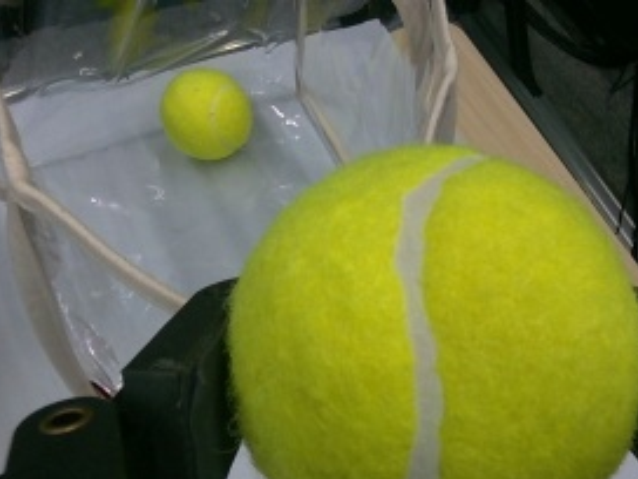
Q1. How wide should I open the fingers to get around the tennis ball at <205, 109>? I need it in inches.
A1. ~2.5 inches

